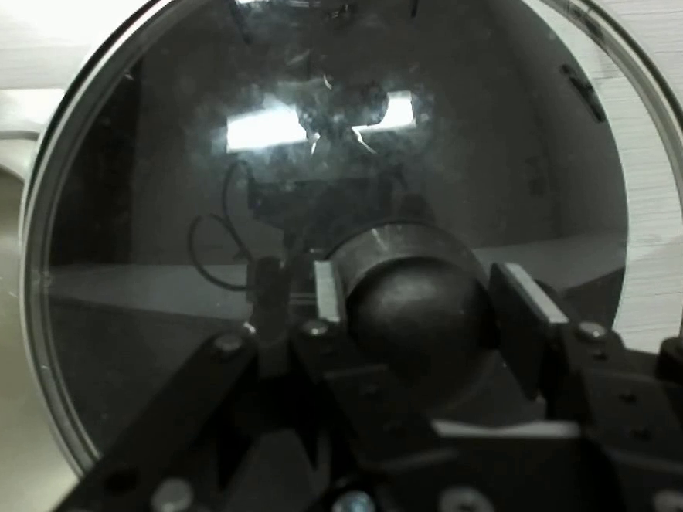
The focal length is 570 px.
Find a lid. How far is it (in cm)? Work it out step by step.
Location: (324, 97)
Endpoints: (25, 241), (675, 104)
Size in the image = sqrt((675 - 25)^2 + (241 - 104)^2) = 664 px
Actual size: about 23.5 cm
Depth = focal length * actual size / size in the image = 570 * 23.5 / 664 = 20.2 cm
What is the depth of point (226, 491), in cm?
10.9
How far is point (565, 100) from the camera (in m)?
0.207
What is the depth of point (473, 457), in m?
0.091
